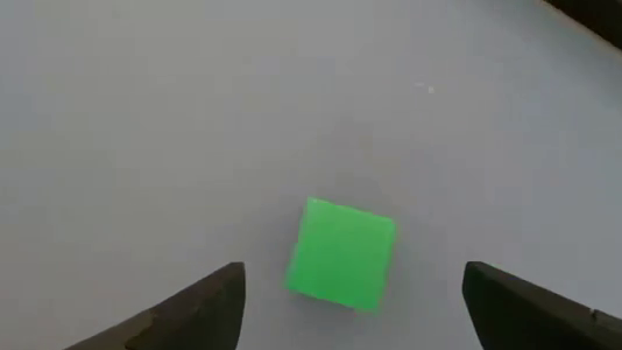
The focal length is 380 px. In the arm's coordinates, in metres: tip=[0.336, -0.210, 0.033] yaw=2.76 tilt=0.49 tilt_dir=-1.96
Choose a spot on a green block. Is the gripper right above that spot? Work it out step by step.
Green block: at (341, 257)
Spot straight below the gripper: (354, 276)
Offset right in the image ≈ -0.004 m
Offset up in the image ≈ 0.005 m
Image right, in the arm's axes = (cos(yaw), sin(yaw)) = (cos(2.76), sin(2.76)) = (-0.928, 0.372)
Image up, in the arm's axes = (-sin(yaw), cos(yaw)) = (-0.372, -0.928)
Move = offset right · image right + offset up · image up = -0.004 · (-0.928, 0.372) + 0.005 · (-0.372, -0.928) = (0.002, -0.006) m
Target = tip + move = (0.336, -0.210) + (0.002, -0.006) = (0.338, -0.216) m
Distance to move = √(0.002² + (-0.006)²) = 0.006 m
Lined up (within 0.02 m)? 0.006 < 0.02, so yes
